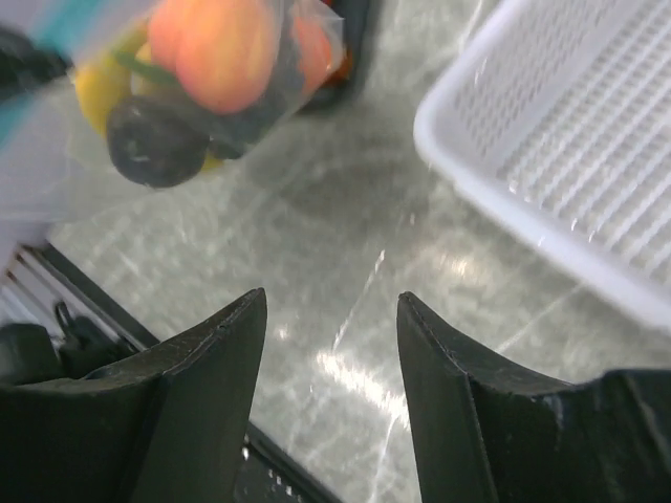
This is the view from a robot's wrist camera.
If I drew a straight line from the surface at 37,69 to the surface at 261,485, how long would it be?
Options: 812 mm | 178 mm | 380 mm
380 mm
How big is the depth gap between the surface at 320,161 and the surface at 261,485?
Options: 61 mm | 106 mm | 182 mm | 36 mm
61 mm
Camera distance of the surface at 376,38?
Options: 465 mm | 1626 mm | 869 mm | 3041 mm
465 mm
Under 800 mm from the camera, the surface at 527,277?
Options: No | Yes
Yes
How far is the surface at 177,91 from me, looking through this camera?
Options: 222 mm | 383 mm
222 mm
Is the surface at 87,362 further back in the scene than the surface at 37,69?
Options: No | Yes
Yes
